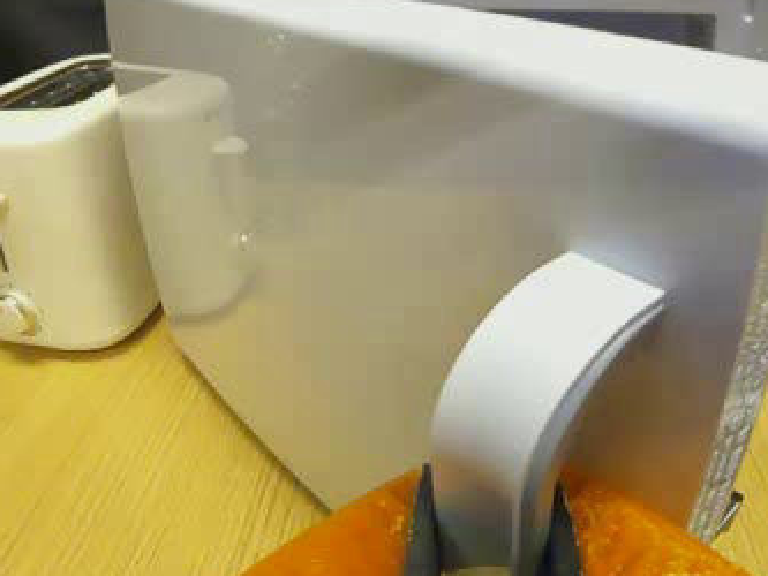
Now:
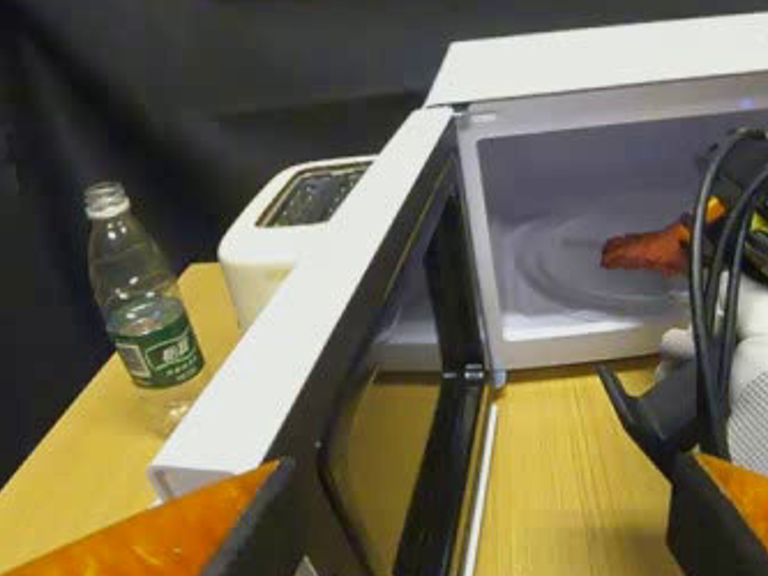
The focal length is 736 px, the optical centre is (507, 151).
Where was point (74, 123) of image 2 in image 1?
out of view
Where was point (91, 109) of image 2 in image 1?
out of view
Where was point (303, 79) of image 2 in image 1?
out of view
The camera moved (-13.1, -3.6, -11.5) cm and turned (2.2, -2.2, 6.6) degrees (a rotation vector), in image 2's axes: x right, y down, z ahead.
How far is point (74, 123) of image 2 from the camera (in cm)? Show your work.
Match in image 1: out of view, so can't triangulate
Estimated depth ≈ 75.4 cm
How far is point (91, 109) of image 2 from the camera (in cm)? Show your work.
Match in image 1: out of view, so can't triangulate
Estimated depth ≈ 75.8 cm
